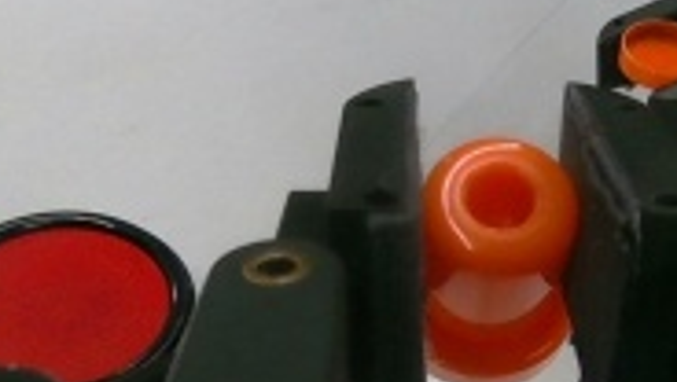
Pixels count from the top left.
viewer distance to the orange stamp at (498, 214): 0.10 m.
the spot at (42, 67) z distance from camera: 0.31 m.
camera distance the spot at (454, 23) minus the spot at (395, 167): 0.31 m.
the spot at (417, 12) distance from lens: 0.40 m.
deeper object, the spot at (524, 23) vs the spot at (34, 211): The spot at (524, 23).
the spot at (454, 82) camera distance: 0.36 m.
